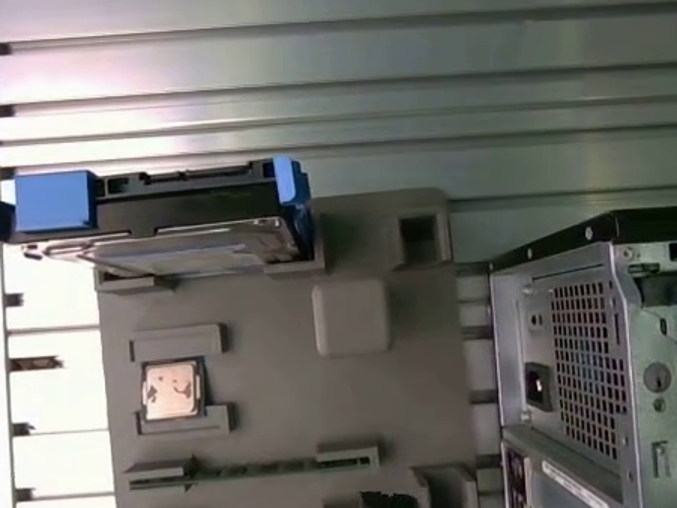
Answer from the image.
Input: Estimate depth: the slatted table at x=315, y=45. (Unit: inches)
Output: Around 15.2 in.
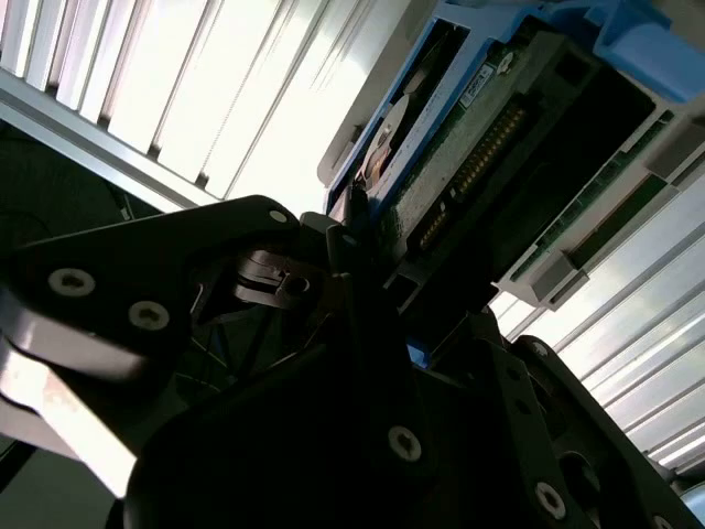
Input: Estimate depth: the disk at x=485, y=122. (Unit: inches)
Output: Around 4.1 in.
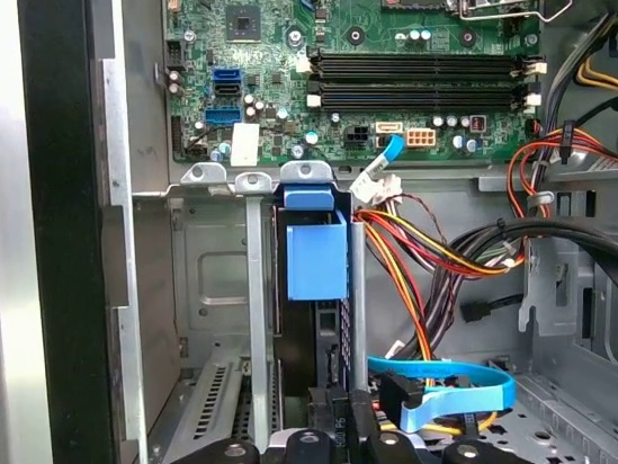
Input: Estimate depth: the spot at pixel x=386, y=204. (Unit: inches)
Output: Around 11.5 in.
